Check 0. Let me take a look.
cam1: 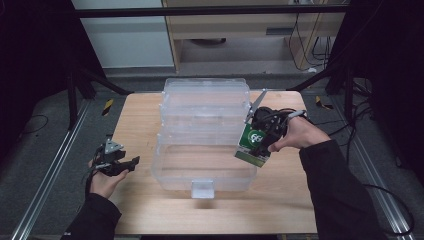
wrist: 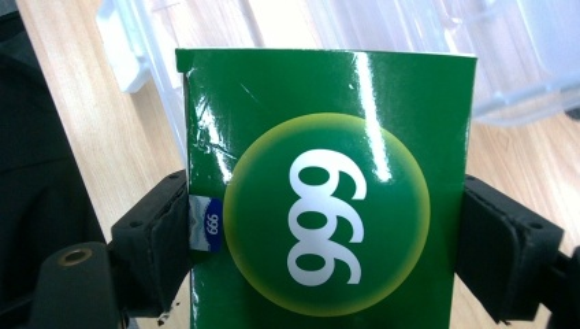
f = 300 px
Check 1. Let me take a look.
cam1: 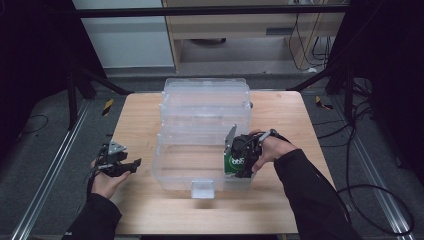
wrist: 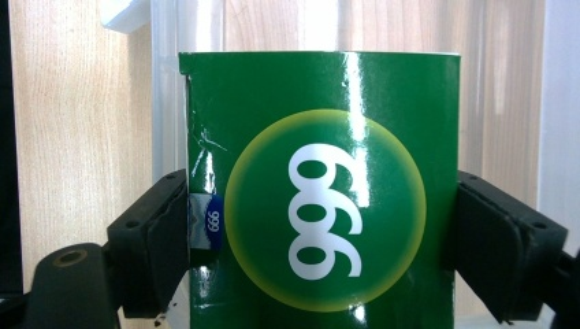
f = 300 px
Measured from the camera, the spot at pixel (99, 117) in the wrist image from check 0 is 28.7 centimetres away.
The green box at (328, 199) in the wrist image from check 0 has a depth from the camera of 7.9 centimetres.
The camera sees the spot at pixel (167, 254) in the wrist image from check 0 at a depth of 7.1 centimetres.
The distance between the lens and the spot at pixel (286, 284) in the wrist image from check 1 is 8.2 centimetres.
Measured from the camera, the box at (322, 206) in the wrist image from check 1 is 7.9 centimetres away.
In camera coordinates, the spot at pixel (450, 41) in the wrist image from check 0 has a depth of 31.0 centimetres.
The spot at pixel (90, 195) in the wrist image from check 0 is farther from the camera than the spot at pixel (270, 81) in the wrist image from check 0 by 20.8 centimetres.
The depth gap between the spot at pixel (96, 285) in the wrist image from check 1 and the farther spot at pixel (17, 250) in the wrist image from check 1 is 13.9 centimetres.
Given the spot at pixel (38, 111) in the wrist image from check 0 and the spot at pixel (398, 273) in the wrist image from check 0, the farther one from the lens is the spot at pixel (38, 111) in the wrist image from check 0.
